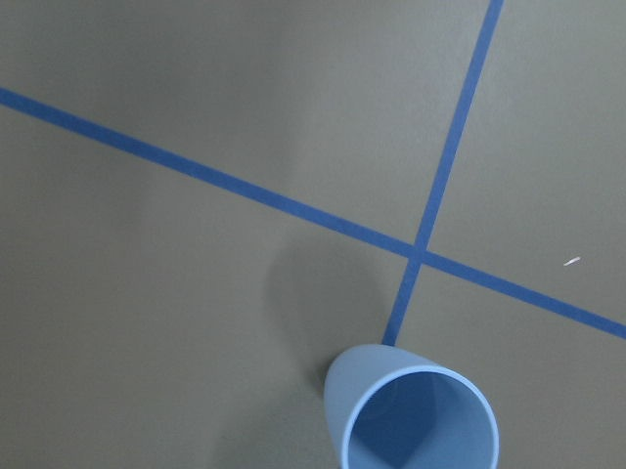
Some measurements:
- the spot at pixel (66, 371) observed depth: 11.1 inches
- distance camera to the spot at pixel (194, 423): 11.7 inches
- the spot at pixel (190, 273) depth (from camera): 11.7 inches
